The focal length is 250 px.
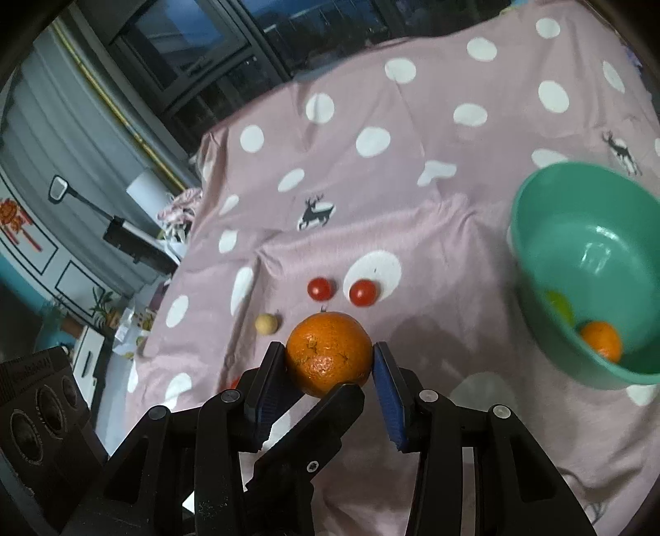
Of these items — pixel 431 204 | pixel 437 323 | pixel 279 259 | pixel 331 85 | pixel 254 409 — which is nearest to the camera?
pixel 254 409

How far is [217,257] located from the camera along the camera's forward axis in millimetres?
468

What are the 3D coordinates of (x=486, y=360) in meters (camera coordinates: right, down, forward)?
(0.115, 0.056, 0.154)

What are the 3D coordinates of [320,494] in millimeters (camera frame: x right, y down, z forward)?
(-6, 148, 133)

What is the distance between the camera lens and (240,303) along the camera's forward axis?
305mm

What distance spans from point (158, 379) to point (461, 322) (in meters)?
0.45

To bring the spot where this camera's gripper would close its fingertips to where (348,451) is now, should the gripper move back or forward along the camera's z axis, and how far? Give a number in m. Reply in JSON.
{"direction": "forward", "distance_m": 0.045}

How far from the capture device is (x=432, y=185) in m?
0.27

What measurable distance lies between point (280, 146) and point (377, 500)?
0.64m

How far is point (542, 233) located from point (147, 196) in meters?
1.31

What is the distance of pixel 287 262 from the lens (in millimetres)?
339

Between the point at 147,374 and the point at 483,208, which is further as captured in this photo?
the point at 147,374

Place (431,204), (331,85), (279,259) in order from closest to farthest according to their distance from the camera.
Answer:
1. (431,204)
2. (279,259)
3. (331,85)

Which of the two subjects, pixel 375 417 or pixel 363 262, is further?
pixel 363 262

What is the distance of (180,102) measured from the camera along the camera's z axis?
882mm

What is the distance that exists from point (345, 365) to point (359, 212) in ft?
0.87

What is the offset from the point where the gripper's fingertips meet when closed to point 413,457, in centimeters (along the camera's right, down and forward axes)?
(6.1, 9.2, 1.9)

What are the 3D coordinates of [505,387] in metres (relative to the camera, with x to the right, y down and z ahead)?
(0.116, 0.069, 0.128)

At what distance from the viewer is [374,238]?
0.956 feet

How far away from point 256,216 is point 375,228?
29.5 cm

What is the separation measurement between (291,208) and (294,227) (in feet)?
0.21

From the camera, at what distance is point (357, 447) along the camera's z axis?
6.86 inches

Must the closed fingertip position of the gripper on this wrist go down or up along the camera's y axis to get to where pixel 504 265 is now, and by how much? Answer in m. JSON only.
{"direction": "up", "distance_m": 0.052}

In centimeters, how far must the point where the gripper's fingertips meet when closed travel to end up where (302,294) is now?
18.5

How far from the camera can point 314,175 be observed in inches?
18.66

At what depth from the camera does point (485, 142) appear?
1.005 feet
